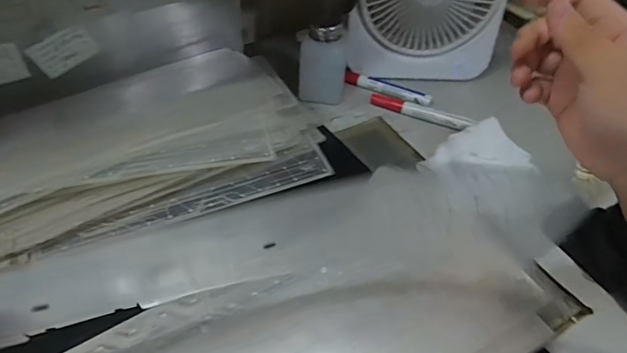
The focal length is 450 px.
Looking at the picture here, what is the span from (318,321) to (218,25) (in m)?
0.377

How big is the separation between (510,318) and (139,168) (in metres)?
0.333

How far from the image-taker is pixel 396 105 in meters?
0.568

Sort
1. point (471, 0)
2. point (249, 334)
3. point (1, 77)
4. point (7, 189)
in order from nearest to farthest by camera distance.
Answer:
point (249, 334) → point (7, 189) → point (1, 77) → point (471, 0)

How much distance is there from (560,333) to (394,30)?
39.2 cm

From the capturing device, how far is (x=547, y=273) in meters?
0.400

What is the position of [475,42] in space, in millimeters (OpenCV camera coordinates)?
(212, -175, 585)

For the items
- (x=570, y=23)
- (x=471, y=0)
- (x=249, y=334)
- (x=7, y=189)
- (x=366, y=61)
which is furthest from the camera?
(x=366, y=61)

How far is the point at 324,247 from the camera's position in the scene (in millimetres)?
375

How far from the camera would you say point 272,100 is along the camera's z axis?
0.472 meters

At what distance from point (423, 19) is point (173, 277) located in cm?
43.0

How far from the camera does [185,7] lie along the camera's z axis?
51.4 cm

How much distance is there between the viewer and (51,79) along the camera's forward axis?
477mm

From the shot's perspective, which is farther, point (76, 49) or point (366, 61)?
point (366, 61)

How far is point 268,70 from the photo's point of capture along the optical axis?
1.714 ft

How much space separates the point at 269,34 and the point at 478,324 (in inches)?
21.68

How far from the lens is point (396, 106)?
0.566 m

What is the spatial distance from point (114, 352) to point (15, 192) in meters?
0.161

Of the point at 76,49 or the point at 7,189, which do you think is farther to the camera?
the point at 76,49

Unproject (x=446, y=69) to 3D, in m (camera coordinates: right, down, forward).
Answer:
(0.183, -0.147, 0.616)

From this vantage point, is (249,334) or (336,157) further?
(336,157)

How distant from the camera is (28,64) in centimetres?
45.6

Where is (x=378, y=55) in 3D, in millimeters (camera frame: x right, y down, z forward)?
(87, -162, 600)
